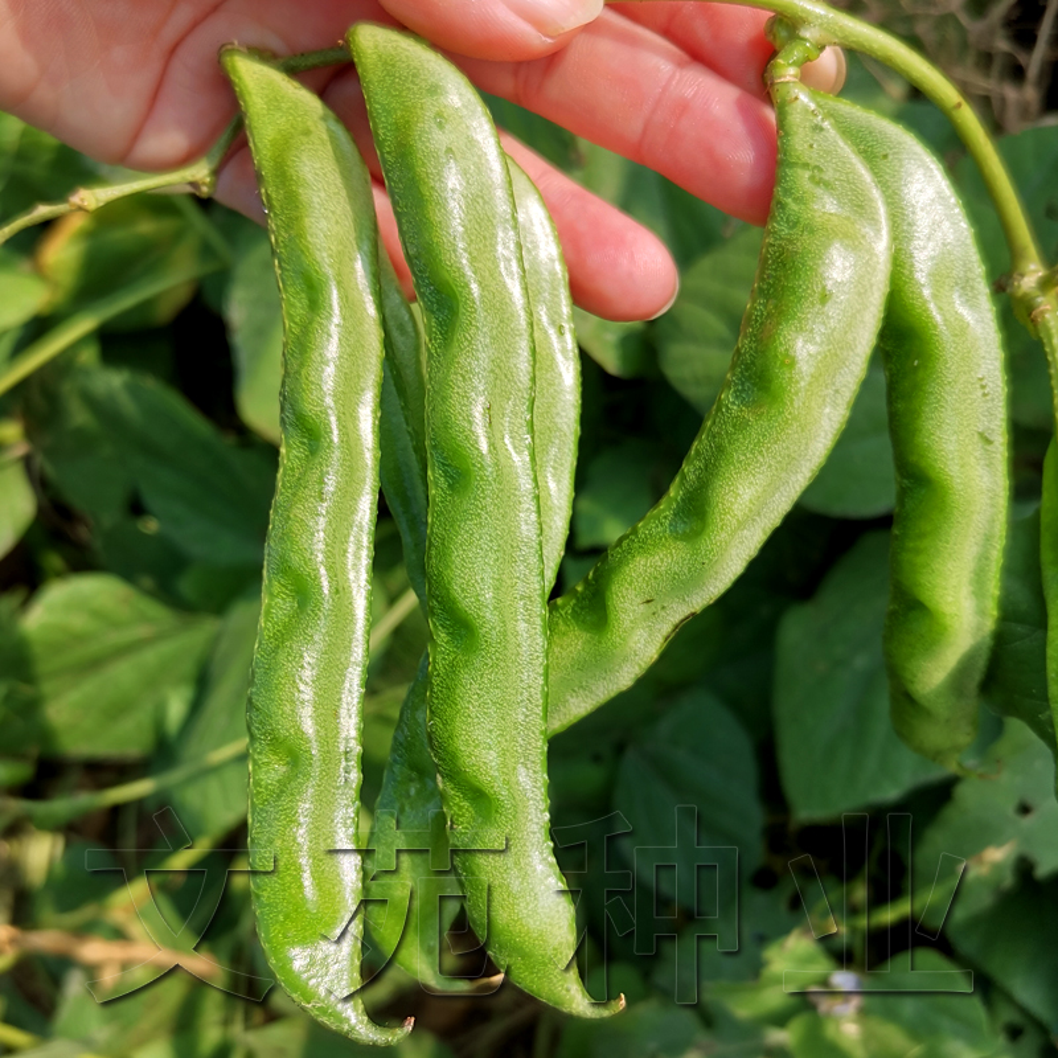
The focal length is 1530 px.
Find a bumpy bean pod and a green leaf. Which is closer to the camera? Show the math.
Bumpy bean pod: pixel (319, 550), depth ≈ 22.3 cm
Green leaf: pixel (840, 694), depth ≈ 28.8 cm
Compare the depths: 22.3 < 28.8
Closer: bumpy bean pod
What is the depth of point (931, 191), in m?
0.229
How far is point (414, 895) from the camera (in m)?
0.228
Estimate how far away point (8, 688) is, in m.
0.315
